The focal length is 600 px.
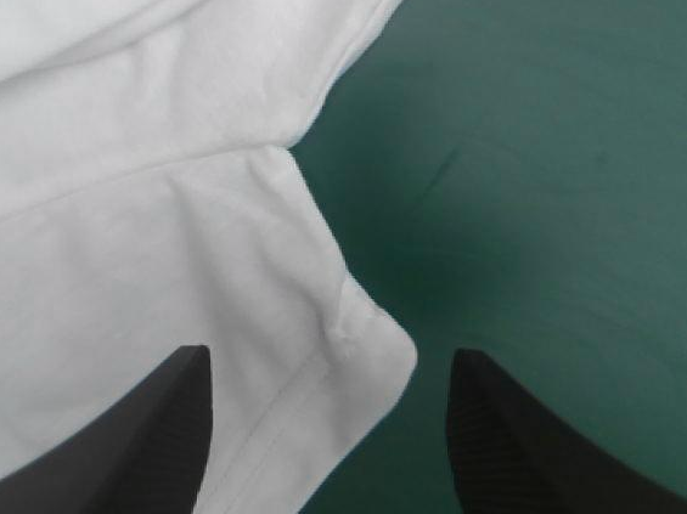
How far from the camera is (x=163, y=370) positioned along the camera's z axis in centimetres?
10.5

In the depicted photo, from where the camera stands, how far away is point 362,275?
0.515ft

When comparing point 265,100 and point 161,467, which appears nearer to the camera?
point 161,467

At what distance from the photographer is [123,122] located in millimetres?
142

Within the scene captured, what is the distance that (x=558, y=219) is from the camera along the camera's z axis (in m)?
0.152

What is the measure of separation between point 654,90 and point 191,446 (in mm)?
129

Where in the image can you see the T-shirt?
(337,360)

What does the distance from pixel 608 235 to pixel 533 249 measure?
18mm

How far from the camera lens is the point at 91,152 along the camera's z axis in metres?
0.143

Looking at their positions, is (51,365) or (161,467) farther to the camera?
(51,365)

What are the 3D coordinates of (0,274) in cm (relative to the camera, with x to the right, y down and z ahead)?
(-8.7, 0.4, 15.1)

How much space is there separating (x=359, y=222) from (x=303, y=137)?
0.085 ft

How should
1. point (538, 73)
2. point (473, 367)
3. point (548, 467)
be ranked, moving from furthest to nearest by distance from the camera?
point (538, 73), point (473, 367), point (548, 467)

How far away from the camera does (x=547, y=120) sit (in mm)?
147

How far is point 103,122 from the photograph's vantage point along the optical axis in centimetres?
14.3

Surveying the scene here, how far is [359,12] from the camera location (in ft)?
0.452

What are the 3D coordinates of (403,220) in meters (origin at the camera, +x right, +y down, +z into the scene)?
(0.015, -0.009, 0.154)
